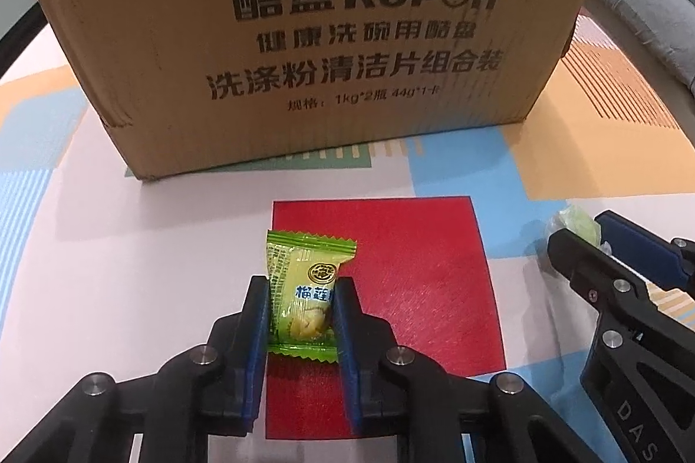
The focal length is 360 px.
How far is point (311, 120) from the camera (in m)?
0.163
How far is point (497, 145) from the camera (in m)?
0.184
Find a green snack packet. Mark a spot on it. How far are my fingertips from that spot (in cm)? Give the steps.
Where the fingertips would meet: pixel (300, 289), depth ≈ 13.1 cm
Green snack packet: pixel (303, 264), depth ≈ 11.9 cm
Ahead = object depth - fingertip depth = 11.9 - 13.1 = -1.2 cm
Right of the fingertips ≈ 0.1 cm
Down from the fingertips ≈ -1.2 cm
Distance = √(ahead² + right² + down²) = √((-1.2)² + 0.1² + (-1.2)²) = 1.7 cm
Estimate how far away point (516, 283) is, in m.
0.139
